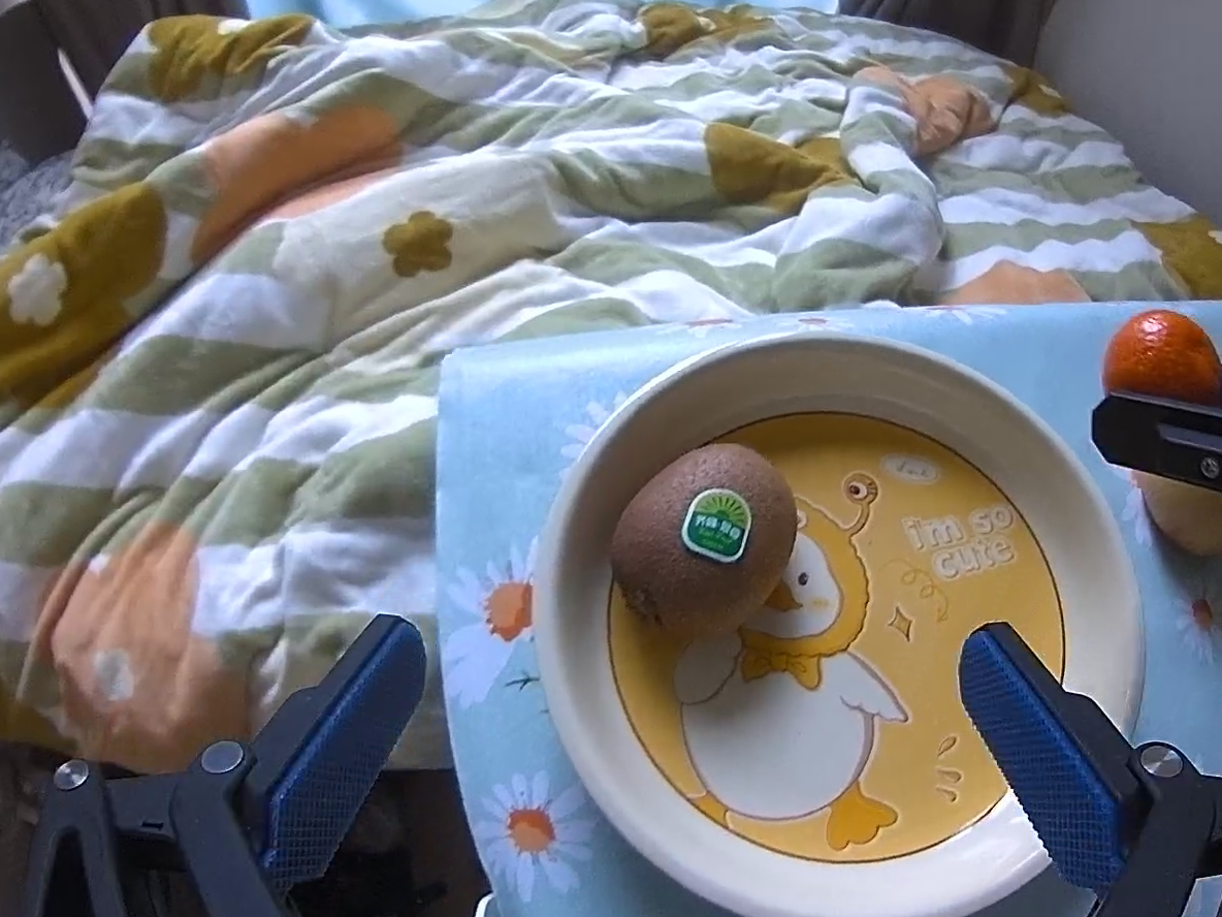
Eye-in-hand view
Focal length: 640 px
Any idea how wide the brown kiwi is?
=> 6.0 cm
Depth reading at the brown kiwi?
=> 16.8 cm
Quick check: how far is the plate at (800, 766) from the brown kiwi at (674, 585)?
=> 6.9 cm
